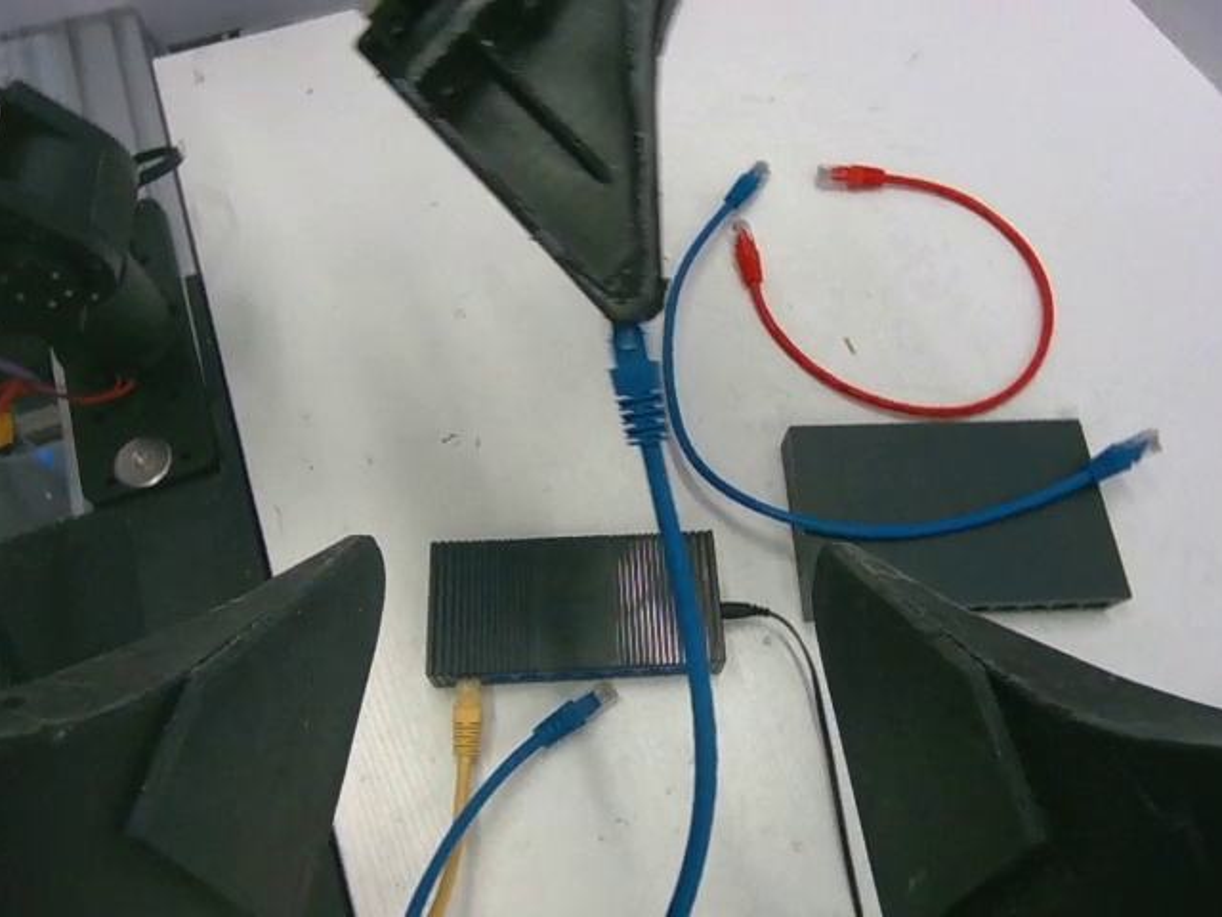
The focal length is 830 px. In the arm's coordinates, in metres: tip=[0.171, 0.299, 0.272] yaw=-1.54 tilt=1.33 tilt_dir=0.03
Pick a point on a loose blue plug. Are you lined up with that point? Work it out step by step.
Loose blue plug: pixel (583, 711)
Going straight down, the gripper lands at: (611, 749)
Gap right in the image ≈ -0.013 m
Gap up in the image ≈ 0.015 m
Image right, in the arm's axes = (cos(yaw), sin(yaw)) = (cos(-1.54), sin(-1.54)) = (0.031, -1.000)
Image up, in the arm's axes = (-sin(yaw), cos(yaw)) = (1.000, 0.031)
Move = gap right × image right + gap up × image up = -0.013 × (0.031, -1.000) + 0.015 × (1.000, 0.031) = (0.015, 0.013) m
Goal = tip + move = (0.171, 0.299) + (0.015, 0.013) = (0.186, 0.312) m
Distance to move = √(0.015² + 0.013²) = 0.01985 m
Lined up (within 0.02 m)? 0.01985 < 0.02, so yes
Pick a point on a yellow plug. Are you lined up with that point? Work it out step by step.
Yellow plug: pixel (466, 715)
Going straight down, the gripper lands at: (611, 749)
Gap right in the image ≈ -0.067 m
Gap up in the image ≈ 0.013 m
Image right, in the arm's axes = (cos(yaw), sin(yaw)) = (cos(-1.54), sin(-1.54)) = (0.031, -1.000)
Image up, in the arm's axes = (-sin(yaw), cos(yaw)) = (1.000, 0.031)
Move = gap right × image right + gap up × image up = -0.067 × (0.031, -1.000) + 0.013 × (1.000, 0.031) = (0.011, 0.067) m
Goal = tip + move = (0.171, 0.299) + (0.011, 0.067) = (0.182, 0.366) m
Distance to move = √(0.011² + 0.067²) = 0.068 m
Lined up (within 0.02 m)? 0.068 ≥ 0.02, so no
